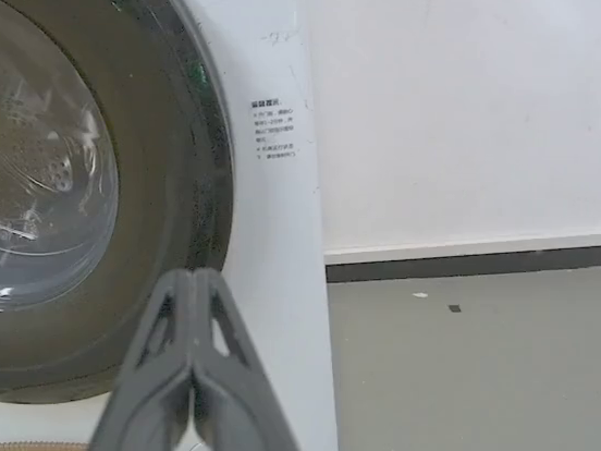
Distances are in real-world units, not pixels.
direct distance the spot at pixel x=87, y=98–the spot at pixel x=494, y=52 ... 682 mm.
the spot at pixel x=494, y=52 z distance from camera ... 907 mm.
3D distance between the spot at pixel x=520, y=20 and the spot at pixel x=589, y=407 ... 563 mm.
